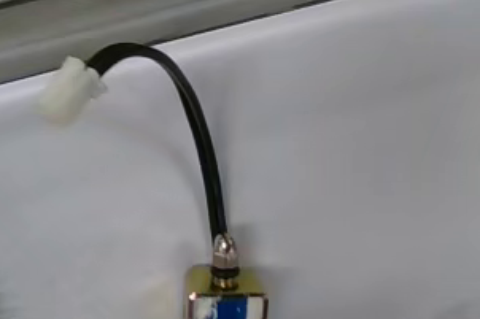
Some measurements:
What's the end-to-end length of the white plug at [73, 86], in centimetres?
1.4

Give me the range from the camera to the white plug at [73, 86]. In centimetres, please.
12.5

